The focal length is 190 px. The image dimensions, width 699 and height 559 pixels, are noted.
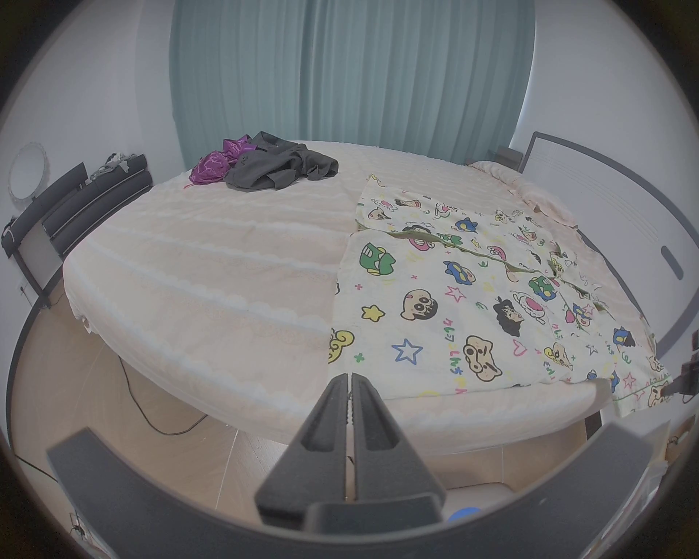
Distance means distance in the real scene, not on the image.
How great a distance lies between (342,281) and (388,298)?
5.4cm

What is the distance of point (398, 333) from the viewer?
0.552 feet

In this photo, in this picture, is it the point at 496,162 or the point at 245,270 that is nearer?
the point at 245,270

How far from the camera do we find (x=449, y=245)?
27.8 centimetres

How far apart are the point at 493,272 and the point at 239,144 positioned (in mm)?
688

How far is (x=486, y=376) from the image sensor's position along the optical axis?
145 mm

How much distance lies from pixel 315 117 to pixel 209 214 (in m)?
1.488

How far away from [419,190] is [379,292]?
419mm

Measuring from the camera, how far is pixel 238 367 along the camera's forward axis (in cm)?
14.2

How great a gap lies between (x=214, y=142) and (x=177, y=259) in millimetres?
2052

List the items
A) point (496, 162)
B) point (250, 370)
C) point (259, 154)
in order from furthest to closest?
point (496, 162) > point (259, 154) > point (250, 370)

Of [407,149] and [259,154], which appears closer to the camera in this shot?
[259,154]

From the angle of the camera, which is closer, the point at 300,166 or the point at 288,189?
the point at 288,189

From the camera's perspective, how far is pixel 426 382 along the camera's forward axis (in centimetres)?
14.3

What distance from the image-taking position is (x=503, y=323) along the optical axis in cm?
18.2

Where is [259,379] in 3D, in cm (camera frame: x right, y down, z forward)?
(-7.5, 8.4, 13.8)

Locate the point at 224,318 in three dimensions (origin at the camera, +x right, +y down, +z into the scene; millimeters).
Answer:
(-127, 39, 169)

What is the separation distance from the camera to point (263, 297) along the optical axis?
0.626 feet

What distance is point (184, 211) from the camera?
326 mm

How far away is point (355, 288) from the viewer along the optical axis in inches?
7.96

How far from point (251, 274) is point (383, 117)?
1.629 metres

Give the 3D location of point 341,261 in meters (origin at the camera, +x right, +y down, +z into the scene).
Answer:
(-0.009, -0.022, 0.229)

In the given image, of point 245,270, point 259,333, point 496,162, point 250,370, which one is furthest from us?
point 496,162
